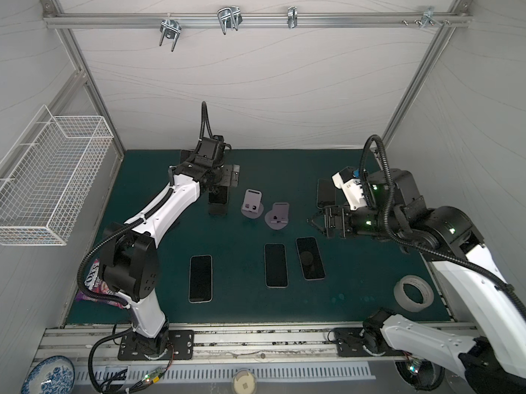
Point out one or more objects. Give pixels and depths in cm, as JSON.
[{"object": "black phone", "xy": [200, 291], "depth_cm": 84.6}, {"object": "purple edged black phone", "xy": [310, 254], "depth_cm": 95.0}, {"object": "black phone", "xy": [216, 197], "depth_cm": 100.9}, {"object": "black phone on grey stand", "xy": [275, 255], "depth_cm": 93.5}, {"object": "blue white ceramic plate", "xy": [52, 379], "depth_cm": 68.9}, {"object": "white wire basket", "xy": [37, 195], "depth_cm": 69.5}]
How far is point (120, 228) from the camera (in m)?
0.479
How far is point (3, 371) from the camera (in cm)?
63.8
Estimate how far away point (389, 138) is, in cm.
120.1
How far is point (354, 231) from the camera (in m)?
0.556
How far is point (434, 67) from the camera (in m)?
0.945
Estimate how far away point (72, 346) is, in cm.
75.9
